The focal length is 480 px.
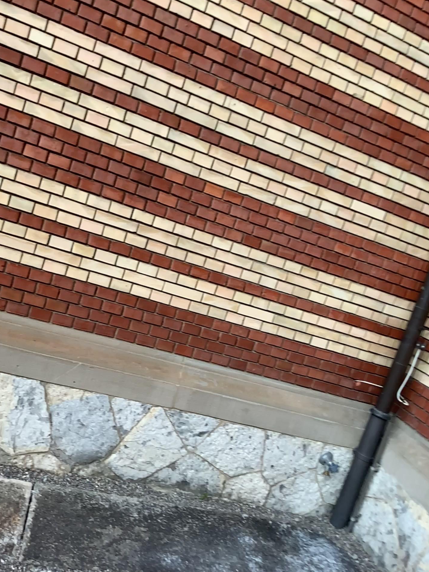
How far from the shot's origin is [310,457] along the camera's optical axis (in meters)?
3.26

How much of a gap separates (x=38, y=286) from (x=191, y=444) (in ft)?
4.43

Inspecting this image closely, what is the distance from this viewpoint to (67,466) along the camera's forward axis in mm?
2830

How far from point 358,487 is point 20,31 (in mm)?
3406

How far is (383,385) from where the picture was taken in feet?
10.6

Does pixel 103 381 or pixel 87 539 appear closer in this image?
pixel 87 539

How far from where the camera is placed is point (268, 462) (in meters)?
3.19

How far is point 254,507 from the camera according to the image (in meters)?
3.13

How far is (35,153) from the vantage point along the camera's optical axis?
2.56m

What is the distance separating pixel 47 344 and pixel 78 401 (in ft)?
1.24

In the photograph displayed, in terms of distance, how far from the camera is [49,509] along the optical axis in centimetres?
248

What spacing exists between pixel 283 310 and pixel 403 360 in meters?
0.87

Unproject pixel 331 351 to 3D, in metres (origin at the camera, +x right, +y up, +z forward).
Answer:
(0.80, -0.45, 3.25)

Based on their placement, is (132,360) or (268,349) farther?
(268,349)

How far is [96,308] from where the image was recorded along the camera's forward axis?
111 inches

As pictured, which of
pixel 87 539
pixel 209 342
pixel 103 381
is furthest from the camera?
pixel 209 342

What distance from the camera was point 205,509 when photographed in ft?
9.62

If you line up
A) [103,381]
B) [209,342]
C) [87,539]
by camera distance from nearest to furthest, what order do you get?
[87,539] < [103,381] < [209,342]

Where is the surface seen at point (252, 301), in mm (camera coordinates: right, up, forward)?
(242, -103, 3045)

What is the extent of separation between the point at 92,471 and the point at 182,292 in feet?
3.92

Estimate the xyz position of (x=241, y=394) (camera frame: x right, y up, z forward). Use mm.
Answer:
(172, -700, 3079)

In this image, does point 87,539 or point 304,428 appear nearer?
point 87,539

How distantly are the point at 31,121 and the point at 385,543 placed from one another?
3.18 m
